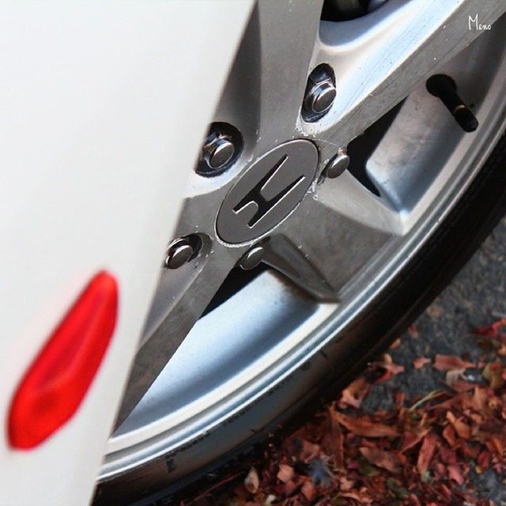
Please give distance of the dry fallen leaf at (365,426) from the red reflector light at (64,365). roughly 489 mm
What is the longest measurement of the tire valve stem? roughly 41 mm
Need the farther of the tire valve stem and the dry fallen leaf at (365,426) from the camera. the dry fallen leaf
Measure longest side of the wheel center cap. roughly 68 mm
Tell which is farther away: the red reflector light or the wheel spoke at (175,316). the wheel spoke
